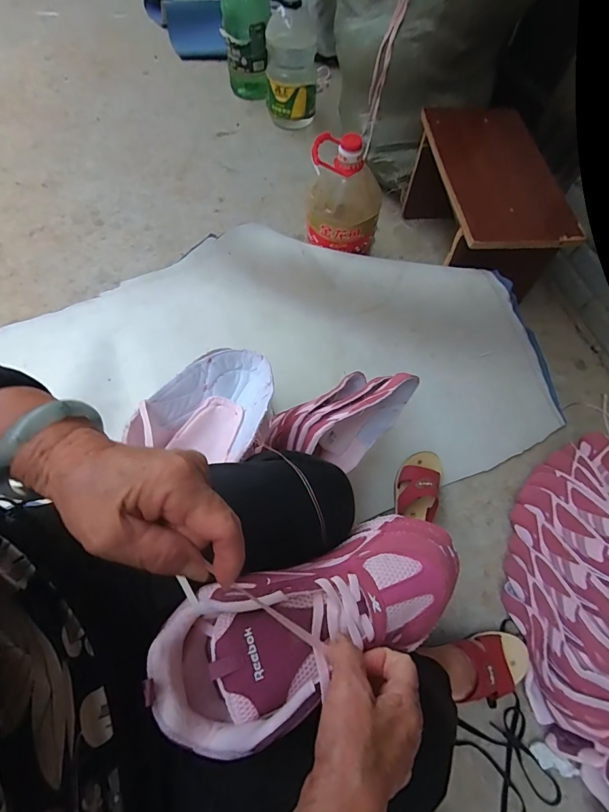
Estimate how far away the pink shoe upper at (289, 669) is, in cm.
32.1
